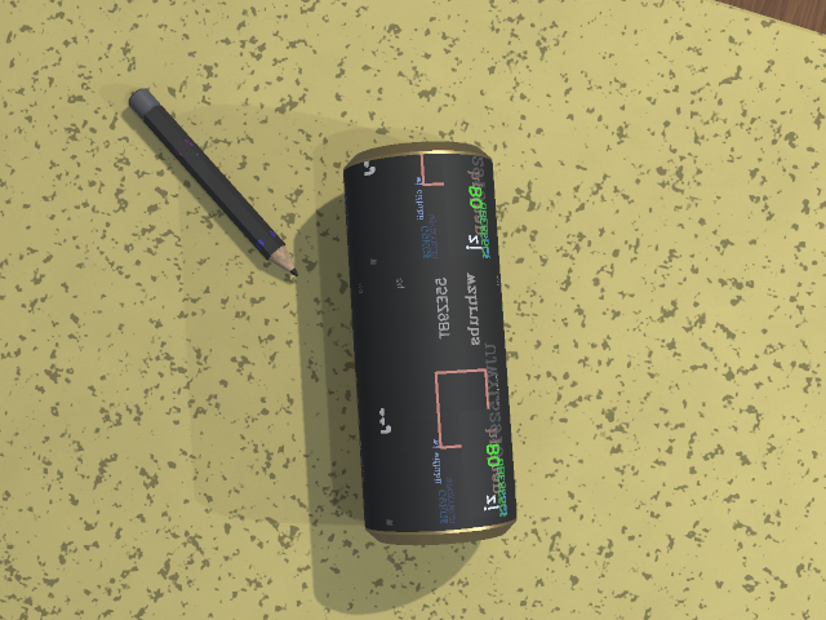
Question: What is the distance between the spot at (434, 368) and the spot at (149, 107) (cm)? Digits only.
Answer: 15.0

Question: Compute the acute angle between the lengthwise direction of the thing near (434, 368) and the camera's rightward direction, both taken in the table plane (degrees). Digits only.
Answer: 86

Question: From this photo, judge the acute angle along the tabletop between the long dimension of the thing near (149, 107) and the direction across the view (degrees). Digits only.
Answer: 48

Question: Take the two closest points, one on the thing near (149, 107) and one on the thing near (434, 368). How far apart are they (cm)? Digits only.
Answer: 2.5

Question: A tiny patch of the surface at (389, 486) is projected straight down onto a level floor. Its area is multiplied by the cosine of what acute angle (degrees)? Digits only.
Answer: 39

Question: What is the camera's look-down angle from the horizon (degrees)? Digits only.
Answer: 87

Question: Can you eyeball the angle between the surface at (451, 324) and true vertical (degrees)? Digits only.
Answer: 73

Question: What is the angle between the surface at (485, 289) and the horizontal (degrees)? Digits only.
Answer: 51

